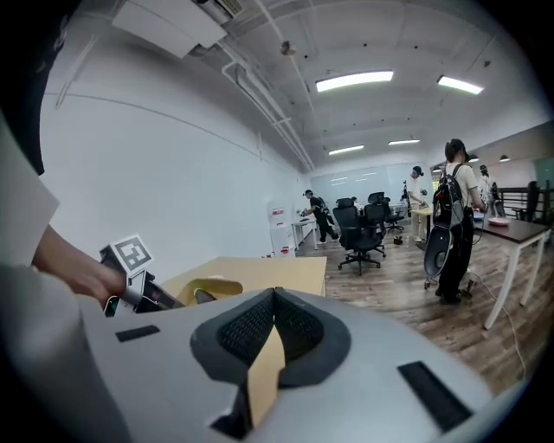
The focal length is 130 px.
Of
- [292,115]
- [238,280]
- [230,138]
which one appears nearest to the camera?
[238,280]

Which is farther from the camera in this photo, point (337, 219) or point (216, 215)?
point (337, 219)

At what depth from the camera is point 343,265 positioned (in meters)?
2.010

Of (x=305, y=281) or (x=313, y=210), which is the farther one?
(x=313, y=210)

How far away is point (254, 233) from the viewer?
5.774 ft

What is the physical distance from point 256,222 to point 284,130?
6.334 feet

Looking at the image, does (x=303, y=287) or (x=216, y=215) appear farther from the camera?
(x=216, y=215)

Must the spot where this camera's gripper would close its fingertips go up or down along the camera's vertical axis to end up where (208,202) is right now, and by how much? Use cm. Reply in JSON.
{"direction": "up", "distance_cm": 25.0}

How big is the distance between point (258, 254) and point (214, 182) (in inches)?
42.85

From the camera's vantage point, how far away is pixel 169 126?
2.481 ft

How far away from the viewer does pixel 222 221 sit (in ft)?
4.214

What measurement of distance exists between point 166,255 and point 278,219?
5.304ft

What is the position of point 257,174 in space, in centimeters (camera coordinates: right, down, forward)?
(-30.2, -77.5, 199.6)

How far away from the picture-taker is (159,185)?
0.736 meters

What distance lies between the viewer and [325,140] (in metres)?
4.091

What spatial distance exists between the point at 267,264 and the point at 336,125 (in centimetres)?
469.5

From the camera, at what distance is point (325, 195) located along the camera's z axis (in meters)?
4.790

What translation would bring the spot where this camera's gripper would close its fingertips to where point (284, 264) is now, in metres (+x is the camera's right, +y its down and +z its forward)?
(0.057, 0.212, 0.704)

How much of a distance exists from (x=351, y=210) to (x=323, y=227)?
1.218 meters

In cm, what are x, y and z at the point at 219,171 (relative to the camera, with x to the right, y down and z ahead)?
(-61.5, -55.3, 129.1)

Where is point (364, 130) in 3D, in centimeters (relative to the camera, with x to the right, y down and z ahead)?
(299.6, -315.1, 337.7)

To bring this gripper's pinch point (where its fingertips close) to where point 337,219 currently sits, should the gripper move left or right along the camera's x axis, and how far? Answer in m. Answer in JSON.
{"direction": "right", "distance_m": 0.955}

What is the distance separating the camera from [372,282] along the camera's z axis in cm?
135.2

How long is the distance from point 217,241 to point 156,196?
2.178 feet

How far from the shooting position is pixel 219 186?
1.281 meters

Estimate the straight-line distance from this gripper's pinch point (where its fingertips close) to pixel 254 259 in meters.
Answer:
0.926

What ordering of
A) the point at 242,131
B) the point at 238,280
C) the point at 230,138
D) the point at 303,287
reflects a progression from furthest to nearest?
the point at 242,131, the point at 230,138, the point at 238,280, the point at 303,287
